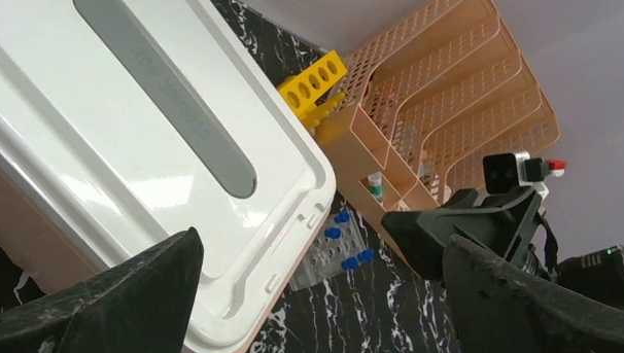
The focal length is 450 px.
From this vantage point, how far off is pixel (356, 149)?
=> 628 mm or so.
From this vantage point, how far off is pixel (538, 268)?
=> 376 mm or so.
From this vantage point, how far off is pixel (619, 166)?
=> 754 mm or so.
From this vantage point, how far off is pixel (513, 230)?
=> 362 mm or so.
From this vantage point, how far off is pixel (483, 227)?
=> 358 mm or so.
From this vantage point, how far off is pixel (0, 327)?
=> 72 mm or so.
